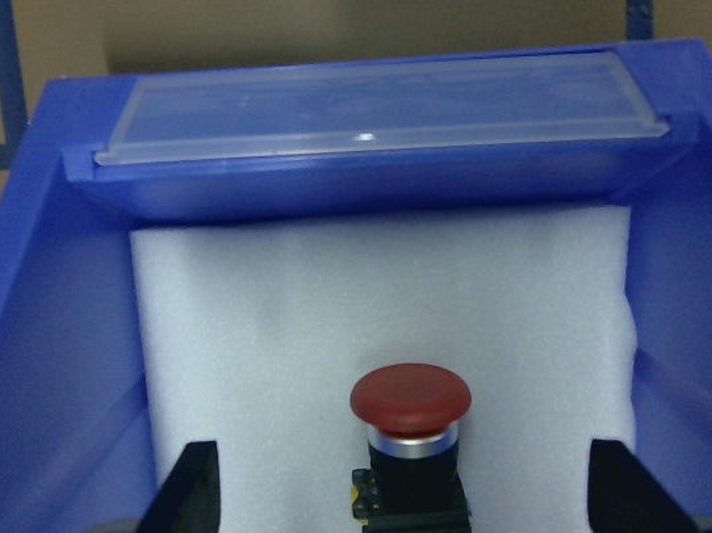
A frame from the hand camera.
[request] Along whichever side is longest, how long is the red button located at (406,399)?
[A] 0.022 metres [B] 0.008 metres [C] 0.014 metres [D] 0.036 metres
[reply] [D]
